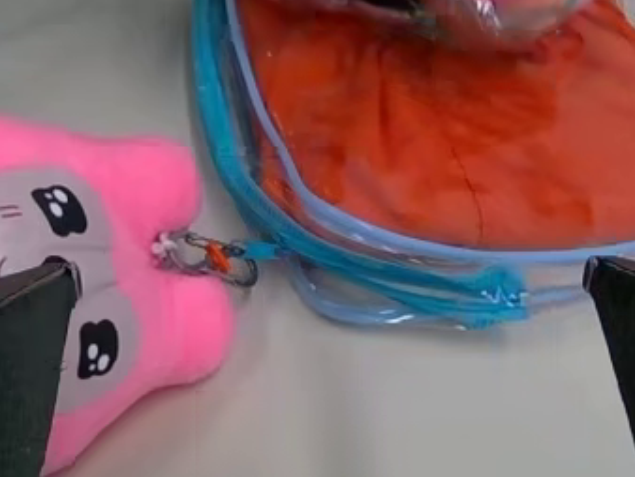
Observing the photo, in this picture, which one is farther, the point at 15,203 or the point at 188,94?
the point at 188,94

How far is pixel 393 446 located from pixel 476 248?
69 millimetres

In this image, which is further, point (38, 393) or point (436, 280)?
point (436, 280)

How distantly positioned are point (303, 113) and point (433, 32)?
0.216ft

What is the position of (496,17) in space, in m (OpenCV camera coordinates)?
(0.067, -0.083, 0.279)

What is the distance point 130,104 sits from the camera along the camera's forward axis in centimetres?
31.5

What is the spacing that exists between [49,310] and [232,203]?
18.9 cm

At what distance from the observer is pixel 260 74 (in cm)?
29.2

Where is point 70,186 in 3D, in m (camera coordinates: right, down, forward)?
(-0.067, -0.014, 0.199)

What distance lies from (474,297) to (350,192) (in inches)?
2.10

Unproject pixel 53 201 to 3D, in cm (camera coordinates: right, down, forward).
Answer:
(-6.9, -1.0, 19.3)

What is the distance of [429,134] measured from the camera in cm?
27.0

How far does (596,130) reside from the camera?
27.6 cm

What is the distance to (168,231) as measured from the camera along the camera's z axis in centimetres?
22.2

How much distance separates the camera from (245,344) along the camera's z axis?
242mm

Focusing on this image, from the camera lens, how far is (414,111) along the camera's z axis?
0.277 m

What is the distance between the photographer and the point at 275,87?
0.936 ft

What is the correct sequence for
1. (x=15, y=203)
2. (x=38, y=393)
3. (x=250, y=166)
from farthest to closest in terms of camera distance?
(x=250, y=166), (x=15, y=203), (x=38, y=393)

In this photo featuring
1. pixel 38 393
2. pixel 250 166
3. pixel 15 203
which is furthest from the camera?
pixel 250 166

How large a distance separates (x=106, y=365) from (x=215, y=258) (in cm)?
5.4

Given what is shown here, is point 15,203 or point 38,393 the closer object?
point 38,393

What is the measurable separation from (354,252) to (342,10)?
0.124m

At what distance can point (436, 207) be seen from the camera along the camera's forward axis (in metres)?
0.248
